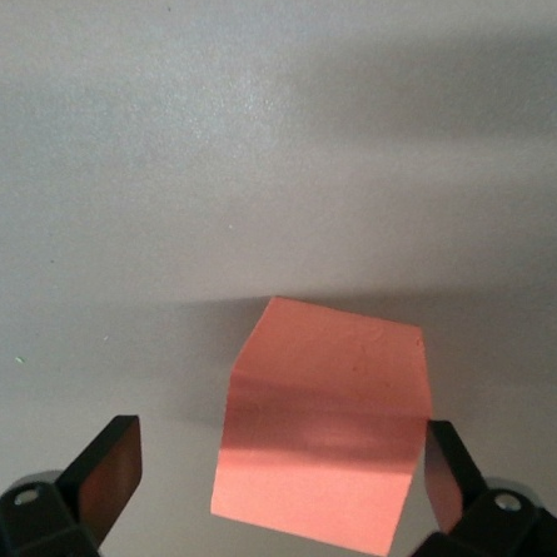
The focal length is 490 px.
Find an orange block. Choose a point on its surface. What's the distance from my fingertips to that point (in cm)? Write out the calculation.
Where the fingertips would meet: pixel (283, 445), depth ~ 16.4 cm
Orange block: pixel (328, 413), depth ~ 14.8 cm
Forward = object depth - fingertip depth = 14.8 - 16.4 = -1.6 cm
Right of the fingertips ~ 1.5 cm
Down from the fingertips ~ -1.6 cm
Straight-line distance = sqrt(forward**2 + right**2 + down**2) = sqrt((-1.6)**2 + 1.5**2 + (-1.6)**2) = 2.7 cm
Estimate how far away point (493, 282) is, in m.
0.189
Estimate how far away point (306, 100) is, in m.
0.177
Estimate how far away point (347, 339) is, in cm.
17.8
